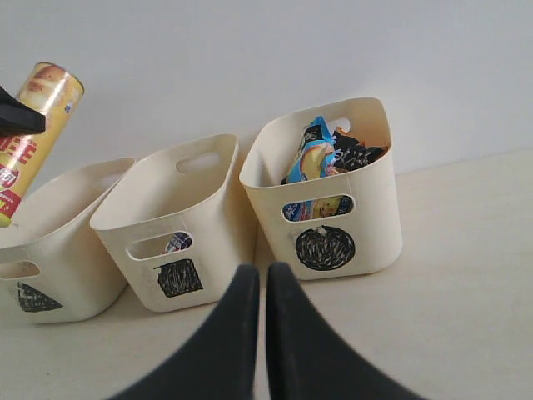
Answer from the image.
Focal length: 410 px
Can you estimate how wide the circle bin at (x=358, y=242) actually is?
About 15.8 cm, judging by the image.
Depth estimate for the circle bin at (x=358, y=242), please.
Approximately 46.2 cm.
